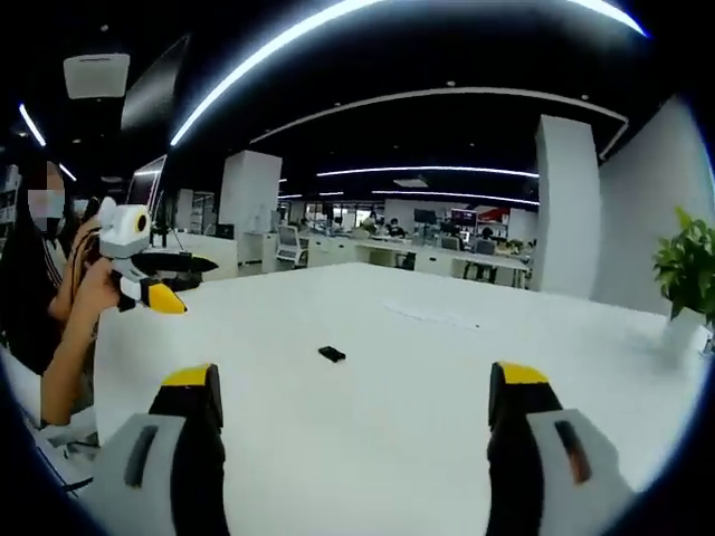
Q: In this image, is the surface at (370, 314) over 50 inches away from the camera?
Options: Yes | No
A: No
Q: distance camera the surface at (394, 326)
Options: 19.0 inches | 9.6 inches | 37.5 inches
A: 19.0 inches
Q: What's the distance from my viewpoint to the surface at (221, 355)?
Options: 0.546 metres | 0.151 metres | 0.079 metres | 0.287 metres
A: 0.287 metres
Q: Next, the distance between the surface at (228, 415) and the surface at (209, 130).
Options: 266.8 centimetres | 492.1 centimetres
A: 492.1 centimetres
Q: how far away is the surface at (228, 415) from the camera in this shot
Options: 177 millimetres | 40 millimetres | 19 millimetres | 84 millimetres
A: 177 millimetres
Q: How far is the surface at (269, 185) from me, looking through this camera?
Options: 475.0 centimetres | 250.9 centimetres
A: 475.0 centimetres
